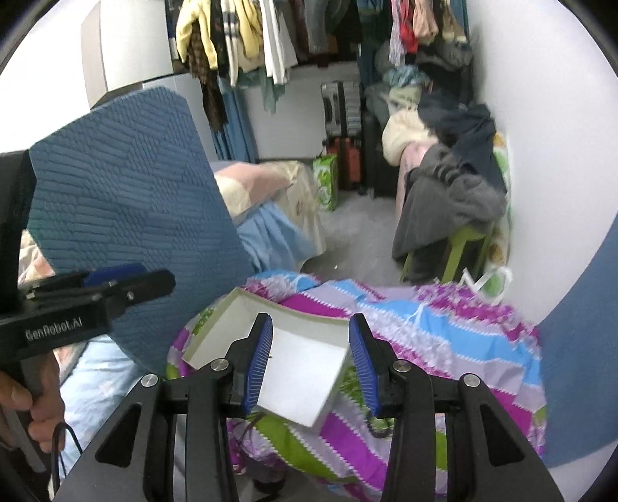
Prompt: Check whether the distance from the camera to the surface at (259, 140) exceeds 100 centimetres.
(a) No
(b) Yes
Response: b

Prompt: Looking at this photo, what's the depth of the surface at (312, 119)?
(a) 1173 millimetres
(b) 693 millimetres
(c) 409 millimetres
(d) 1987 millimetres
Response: d

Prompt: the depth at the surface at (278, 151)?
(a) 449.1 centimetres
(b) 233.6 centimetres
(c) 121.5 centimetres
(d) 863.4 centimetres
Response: b

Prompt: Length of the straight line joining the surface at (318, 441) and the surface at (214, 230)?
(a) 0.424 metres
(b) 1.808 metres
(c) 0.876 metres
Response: a

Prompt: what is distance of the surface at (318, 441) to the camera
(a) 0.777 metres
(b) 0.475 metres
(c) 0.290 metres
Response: c

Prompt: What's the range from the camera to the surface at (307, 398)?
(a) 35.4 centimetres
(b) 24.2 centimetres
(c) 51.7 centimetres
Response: a

